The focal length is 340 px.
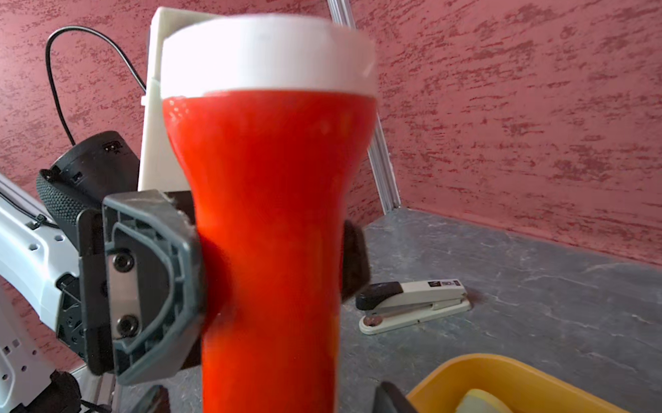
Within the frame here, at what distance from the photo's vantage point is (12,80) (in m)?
0.52

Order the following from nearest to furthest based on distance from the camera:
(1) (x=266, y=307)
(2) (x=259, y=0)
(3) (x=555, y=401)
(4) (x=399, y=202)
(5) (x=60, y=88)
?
(1) (x=266, y=307), (3) (x=555, y=401), (5) (x=60, y=88), (2) (x=259, y=0), (4) (x=399, y=202)

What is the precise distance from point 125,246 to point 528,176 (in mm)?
638

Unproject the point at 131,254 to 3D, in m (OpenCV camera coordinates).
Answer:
(-0.072, 0.016, 0.110)

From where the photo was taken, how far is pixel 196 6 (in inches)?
25.95

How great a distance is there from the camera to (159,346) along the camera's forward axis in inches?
3.40

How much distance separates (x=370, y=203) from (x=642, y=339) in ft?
1.94

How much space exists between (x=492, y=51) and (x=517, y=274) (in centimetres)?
31.4

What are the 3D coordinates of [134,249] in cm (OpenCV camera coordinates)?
(-7.0, 1.4, 10.9)

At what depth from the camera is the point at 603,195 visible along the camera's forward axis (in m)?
0.54

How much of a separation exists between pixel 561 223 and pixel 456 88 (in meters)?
0.26

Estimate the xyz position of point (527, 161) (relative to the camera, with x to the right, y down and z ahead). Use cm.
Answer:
(30.1, -6.5, 60.8)

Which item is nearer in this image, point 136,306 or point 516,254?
point 136,306

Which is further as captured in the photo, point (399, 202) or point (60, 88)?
point (399, 202)

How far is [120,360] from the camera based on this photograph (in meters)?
0.11

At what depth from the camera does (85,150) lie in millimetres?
182

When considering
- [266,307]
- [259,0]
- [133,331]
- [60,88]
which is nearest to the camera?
[266,307]

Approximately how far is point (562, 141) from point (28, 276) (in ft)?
2.14

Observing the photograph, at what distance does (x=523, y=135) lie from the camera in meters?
0.59

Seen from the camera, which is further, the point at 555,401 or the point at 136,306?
the point at 555,401

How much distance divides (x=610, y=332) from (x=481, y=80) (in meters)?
0.37

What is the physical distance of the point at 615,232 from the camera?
55.2cm

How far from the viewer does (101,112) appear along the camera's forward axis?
23.44 inches
